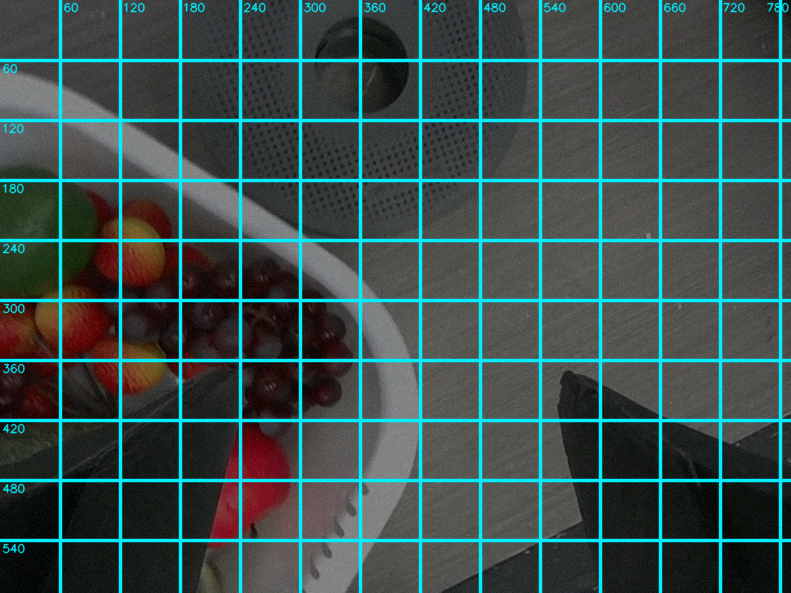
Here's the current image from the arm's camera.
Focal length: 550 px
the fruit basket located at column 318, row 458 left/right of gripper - left
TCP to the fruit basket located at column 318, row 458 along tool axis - 0.073 m
